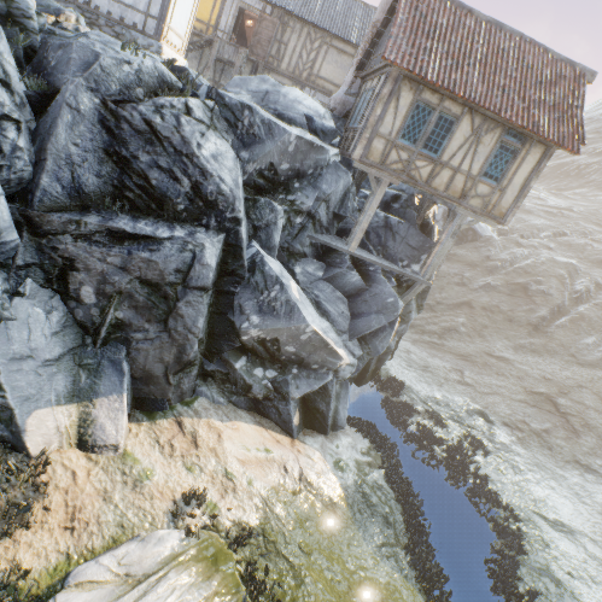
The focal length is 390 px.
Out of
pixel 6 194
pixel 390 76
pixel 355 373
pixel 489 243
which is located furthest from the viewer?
pixel 489 243

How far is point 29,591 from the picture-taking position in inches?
234

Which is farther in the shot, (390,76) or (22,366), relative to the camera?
(390,76)

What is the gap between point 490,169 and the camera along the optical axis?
13.8m

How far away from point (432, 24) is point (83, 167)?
1203 centimetres

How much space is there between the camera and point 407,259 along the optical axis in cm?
1601

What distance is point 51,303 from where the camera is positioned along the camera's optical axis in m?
7.89

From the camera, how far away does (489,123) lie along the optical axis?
13.1 m

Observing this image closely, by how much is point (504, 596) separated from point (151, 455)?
11291mm

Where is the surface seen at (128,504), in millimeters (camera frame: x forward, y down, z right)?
(7740, 4067, -3479)

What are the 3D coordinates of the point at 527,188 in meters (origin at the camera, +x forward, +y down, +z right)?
(14.29, -4.08, 8.11)

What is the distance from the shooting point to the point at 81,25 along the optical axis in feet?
30.3

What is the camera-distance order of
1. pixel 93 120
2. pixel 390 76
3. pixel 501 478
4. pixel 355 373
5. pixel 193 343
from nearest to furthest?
1. pixel 93 120
2. pixel 193 343
3. pixel 390 76
4. pixel 355 373
5. pixel 501 478

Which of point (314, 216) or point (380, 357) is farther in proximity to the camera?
point (380, 357)

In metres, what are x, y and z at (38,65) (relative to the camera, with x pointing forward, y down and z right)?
(7.93, -5.24, -5.86)

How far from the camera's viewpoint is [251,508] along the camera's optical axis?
9.46 meters

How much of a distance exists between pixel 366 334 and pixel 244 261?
665 cm

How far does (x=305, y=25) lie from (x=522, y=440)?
25.1 m

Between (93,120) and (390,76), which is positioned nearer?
(93,120)

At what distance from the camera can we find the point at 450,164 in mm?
13579

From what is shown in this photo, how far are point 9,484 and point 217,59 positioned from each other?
73.9 feet

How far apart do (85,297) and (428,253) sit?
1257cm

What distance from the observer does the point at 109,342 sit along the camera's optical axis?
346 inches
